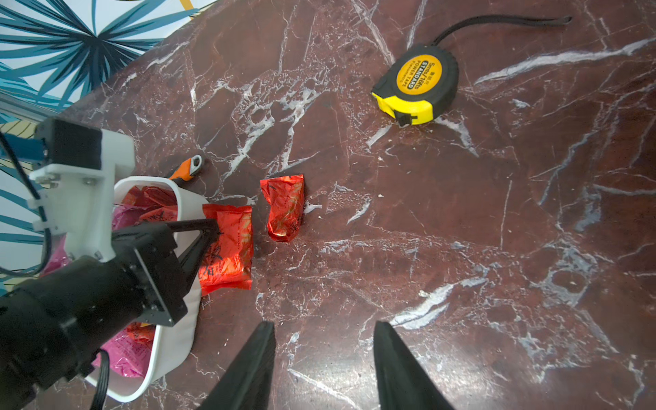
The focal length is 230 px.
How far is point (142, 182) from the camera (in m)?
0.317
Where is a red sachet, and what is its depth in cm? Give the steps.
Position in the image: (283, 192)
Edge pixels: (281, 177), (290, 240)
Span in pixels = sqrt((290 - 281)**2 + (240 - 177)**2) = 64 px
True span ~ 7.9 cm
Distance from the camera = focal length * true span / span in pixels = 230 * 7.9 / 64 = 28.4 cm
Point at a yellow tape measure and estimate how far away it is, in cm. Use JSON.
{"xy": [415, 90], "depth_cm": 22.4}
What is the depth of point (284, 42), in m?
0.345
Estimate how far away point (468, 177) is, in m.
0.227
